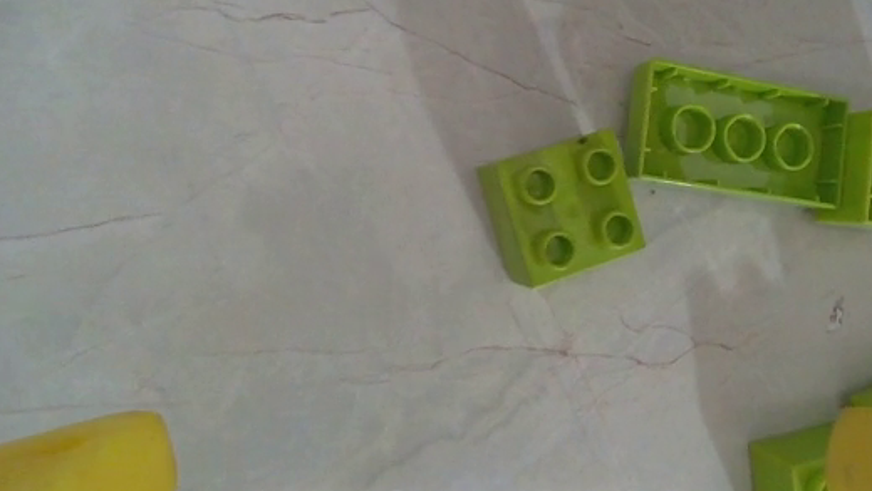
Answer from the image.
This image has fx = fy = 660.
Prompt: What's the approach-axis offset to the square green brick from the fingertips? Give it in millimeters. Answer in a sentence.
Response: The along-axis distance from the fingertips to the square green brick works out to 73 mm.

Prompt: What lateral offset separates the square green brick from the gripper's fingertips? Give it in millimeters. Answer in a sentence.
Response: The left-right offset of the square green brick with respect to the end effector is 16 mm to the right.

